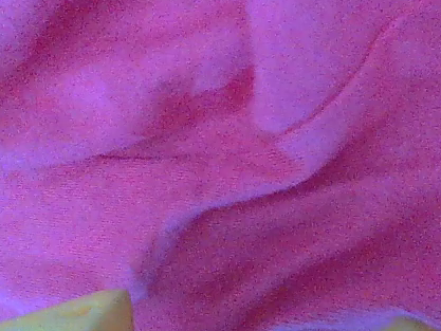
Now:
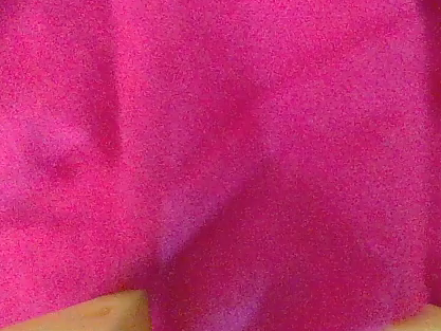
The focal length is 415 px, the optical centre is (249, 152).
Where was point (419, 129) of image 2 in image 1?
out of view
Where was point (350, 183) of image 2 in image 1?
out of view
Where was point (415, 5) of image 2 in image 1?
out of view
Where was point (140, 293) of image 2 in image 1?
on the gripper
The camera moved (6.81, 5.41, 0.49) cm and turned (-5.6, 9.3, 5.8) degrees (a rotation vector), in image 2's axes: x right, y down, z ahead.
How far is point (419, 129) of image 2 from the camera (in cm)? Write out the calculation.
Same point in image 1: out of view, so can't triangulate
Depth by eye ≈ 7.8 cm
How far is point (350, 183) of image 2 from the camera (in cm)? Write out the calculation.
Same point in image 1: out of view, so can't triangulate
Depth by eye ≈ 7.9 cm
